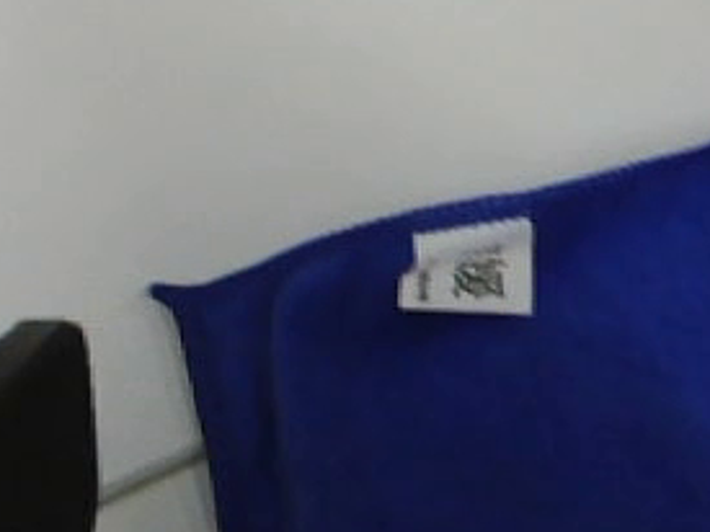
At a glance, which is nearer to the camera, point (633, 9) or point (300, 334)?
point (300, 334)

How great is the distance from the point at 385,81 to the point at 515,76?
32 millimetres

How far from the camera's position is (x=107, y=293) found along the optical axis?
0.289 meters

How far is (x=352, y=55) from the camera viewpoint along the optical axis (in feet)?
1.027

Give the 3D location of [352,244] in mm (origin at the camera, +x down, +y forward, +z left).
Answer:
(-5, 289, 1)

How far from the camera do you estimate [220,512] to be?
269 mm

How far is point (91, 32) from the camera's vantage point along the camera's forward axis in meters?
0.318

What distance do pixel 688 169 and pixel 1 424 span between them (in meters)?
0.224

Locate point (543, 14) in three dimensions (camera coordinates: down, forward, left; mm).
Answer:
(-63, 317, -48)

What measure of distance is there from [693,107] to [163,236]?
0.425 ft

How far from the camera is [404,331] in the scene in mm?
282

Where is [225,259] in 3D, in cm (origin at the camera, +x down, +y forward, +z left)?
(-0.2, 29.2, 2.9)

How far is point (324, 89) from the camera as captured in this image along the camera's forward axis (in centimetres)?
30.9

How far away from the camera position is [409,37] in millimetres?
315

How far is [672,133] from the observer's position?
30.1 cm

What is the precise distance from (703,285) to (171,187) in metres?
0.123

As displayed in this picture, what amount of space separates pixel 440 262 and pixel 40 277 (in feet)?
0.289

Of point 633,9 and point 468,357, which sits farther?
point 633,9

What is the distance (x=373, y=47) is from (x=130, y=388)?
0.328 feet

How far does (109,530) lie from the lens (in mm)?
269
